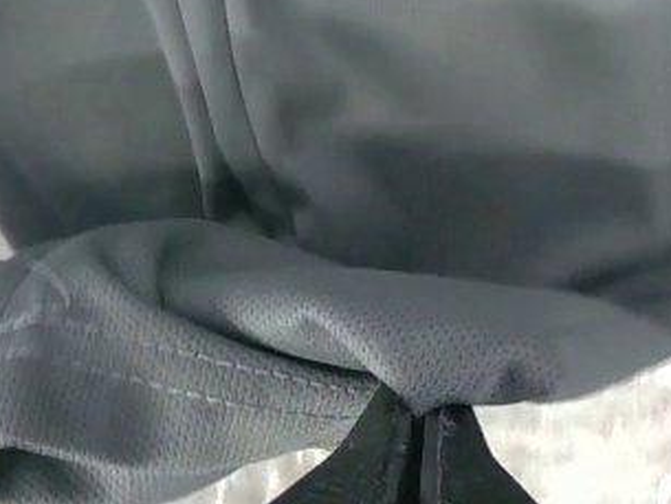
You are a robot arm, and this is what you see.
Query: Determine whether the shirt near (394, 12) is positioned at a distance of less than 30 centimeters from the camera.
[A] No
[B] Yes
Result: [B]
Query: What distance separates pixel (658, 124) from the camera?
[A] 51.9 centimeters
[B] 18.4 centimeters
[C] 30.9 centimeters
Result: [B]
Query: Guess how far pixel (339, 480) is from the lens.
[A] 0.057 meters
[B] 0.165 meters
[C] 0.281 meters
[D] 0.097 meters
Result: [D]
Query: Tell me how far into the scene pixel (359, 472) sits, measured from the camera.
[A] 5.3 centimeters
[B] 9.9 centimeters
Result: [B]
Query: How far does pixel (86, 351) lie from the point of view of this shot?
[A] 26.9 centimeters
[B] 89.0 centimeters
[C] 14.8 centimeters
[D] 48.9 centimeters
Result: [C]
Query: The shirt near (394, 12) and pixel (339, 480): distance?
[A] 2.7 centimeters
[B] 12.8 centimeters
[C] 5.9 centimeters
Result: [B]
